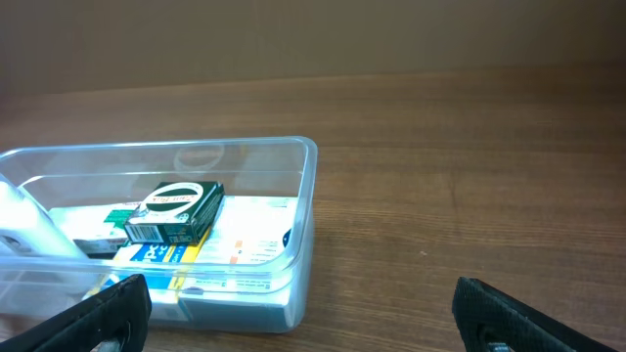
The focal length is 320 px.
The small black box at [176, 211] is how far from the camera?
The depth is 26.7 cm.
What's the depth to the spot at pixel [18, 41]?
Its depth is about 66.2 cm.
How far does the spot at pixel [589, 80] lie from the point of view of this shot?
About 47.8 cm from the camera.
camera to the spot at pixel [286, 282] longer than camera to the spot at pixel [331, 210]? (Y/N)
N
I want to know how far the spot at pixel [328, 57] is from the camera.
I'd say 58.7 cm.
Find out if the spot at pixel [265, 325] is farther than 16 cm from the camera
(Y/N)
Y
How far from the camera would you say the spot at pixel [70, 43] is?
Approximately 64.7 cm.
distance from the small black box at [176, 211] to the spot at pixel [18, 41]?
Around 70.9 cm, point to point.
